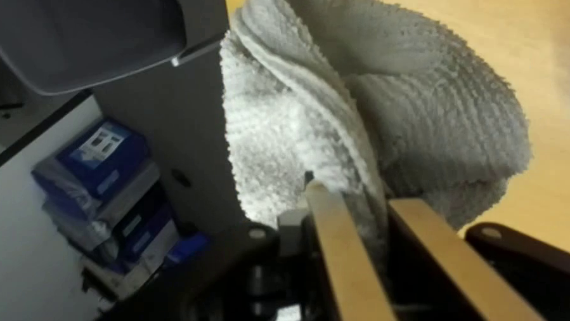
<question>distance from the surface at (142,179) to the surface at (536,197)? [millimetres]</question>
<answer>3432 millimeters.</answer>
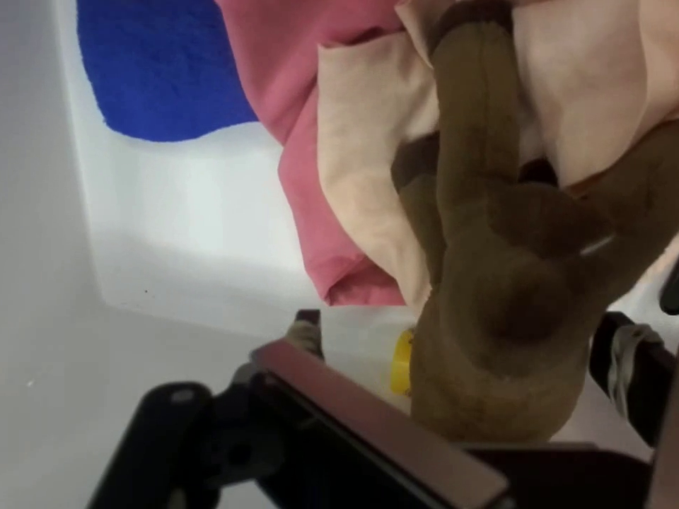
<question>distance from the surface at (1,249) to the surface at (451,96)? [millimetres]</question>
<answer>221 millimeters.</answer>
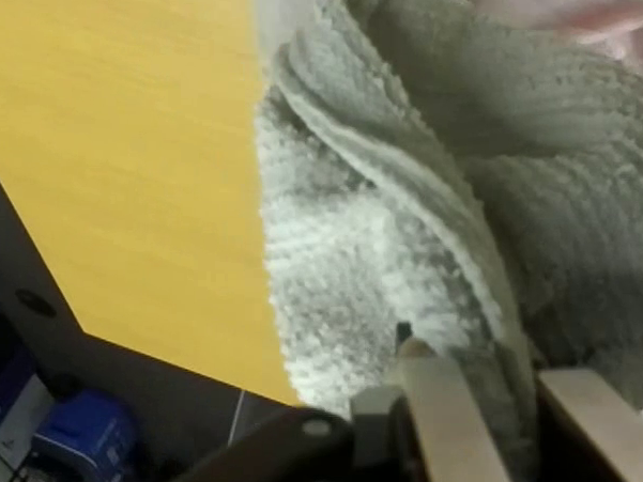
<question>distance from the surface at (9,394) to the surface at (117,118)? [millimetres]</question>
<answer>3756 millimeters.</answer>
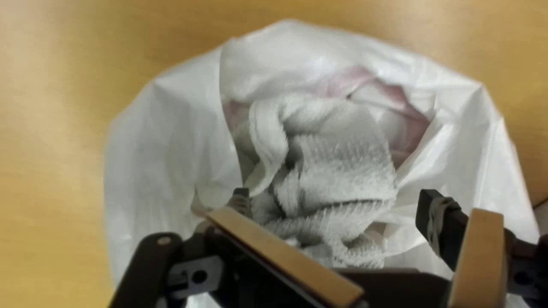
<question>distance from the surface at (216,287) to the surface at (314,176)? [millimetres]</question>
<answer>129 millimeters.</answer>
